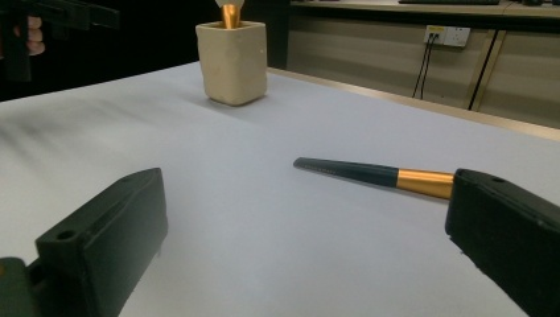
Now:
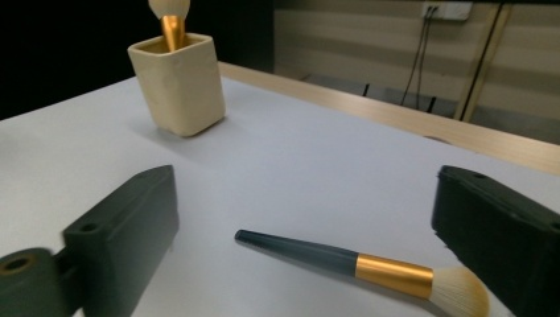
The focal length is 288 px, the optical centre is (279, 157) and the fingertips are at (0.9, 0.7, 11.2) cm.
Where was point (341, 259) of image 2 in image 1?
[384, 172]
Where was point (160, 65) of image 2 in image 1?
[225, 37]
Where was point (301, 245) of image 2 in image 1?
[350, 164]
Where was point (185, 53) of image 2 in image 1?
[246, 31]
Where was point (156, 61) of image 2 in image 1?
[222, 34]
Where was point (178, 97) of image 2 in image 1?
[236, 67]
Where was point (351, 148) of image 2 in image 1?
[378, 117]
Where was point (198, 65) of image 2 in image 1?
[254, 43]
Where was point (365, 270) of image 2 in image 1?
[406, 179]
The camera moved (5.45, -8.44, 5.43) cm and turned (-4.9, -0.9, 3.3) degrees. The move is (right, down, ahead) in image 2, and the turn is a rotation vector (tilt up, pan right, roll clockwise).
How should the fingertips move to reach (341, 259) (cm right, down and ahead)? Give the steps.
Same point in image 1: (384, 172)
Lens distortion: small
Corrected for the turn = (384, 172) rotated by (4.9, 0.9, -3.3) degrees = (389, 141)
Parallax in y = 141 − 259 = -118 px
Pixels from centre = 141 − 157 = -16 px
Depth = (focal length × move down − pixels from centre × move ahead) / parallax = (288 × (-8.44) − (-16) × 5.43) / (-118) = (-2430.72 − (-86.88)) / (-118) = -2343.84 / (-118) = 19.9 cm
Right of the camera = (x − centre x) × depth / focal length = (341 − 279) × 19.9 / 288 = 4.3 cm
Down from the camera = (y − centre y) × depth / focal length = (259 − 157) × 19.9 / 288 = 7.0 cm
Offset = (right, down, depth) − fingertips = (4.3, 7.0, 19.9) − (0.9, 0.7, 11.2) = (3.4, 6.3, 8.7) cm
Would closing now pinch that exact spot? no
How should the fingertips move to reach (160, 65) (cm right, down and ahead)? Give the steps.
Same point in image 1: (225, 37)
Lens distortion: small
Corrected for the turn = (225, 37) rotated by (4.9, 0.9, -3.3) degrees = (220, 11)
Parallax in x = 220 − 160 = 60 px
Pixels from centre = 220 − 279 = -59 px
Depth = (focal length × move right − pixels from centre × move ahead) / parallax = (288 × 5.45 − (-59) × 5.43) / 60 = (1569.6 − (-320.37)) / 60 = 1889.97 / 60 = 31.5 cm
Right of the camera ≈ -13.1 cm
Down from the camera ≈ -10.2 cm
Offset = (right, down, depth) − fingertips = (-13.1, -10.2, 31.5) − (0.9, 0.7, 11.2) = (-14.0, -10.9, 20.3) cm
Would closing now pinch that exact spot? no
